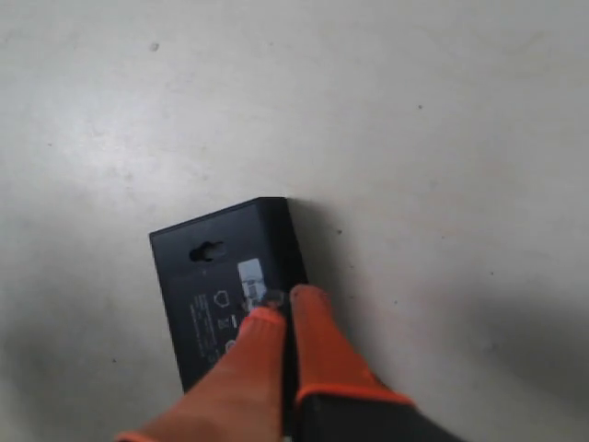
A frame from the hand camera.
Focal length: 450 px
distance camera the spot at pixel (x=294, y=125)
[centimetres] Answer in JSON. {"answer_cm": 18.0}
The spot at pixel (x=68, y=166) vs the spot at pixel (x=530, y=257), which is nearer the lens? Answer in JSON. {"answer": "spot at pixel (x=530, y=257)"}
Check: the spot at pixel (x=18, y=95) nearer than 50 cm to camera? Answer in JSON. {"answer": true}
Say the depth of the spot at pixel (x=162, y=282). [centimetres] Answer in JSON. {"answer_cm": 17.7}
